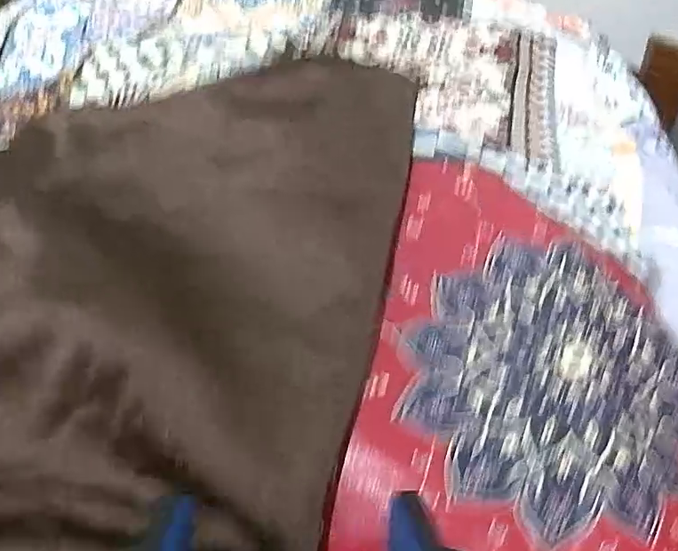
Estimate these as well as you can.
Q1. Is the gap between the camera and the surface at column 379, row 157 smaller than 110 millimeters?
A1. No

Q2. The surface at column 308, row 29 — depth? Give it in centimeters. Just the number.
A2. 48.9

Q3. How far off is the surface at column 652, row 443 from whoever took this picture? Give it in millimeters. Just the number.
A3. 149

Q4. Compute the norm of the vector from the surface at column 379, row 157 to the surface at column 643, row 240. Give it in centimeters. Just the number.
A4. 18.9

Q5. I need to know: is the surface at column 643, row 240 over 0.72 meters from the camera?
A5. No

